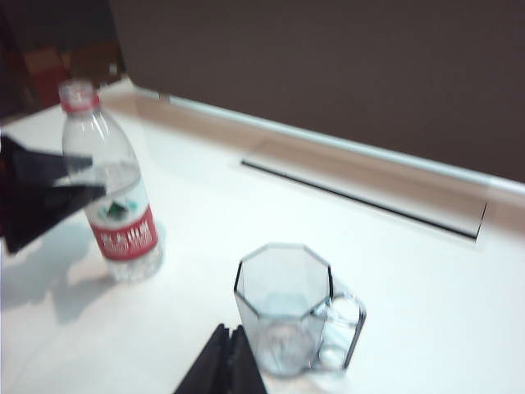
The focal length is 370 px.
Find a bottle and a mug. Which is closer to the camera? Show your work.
Bottle: at (119, 217), depth ≈ 37.6 cm
Mug: at (303, 320), depth ≈ 27.4 cm
Compare the depths: 27.4 < 37.6
Answer: mug
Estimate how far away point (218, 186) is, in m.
0.590
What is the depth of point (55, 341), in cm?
37.4
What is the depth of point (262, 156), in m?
0.664
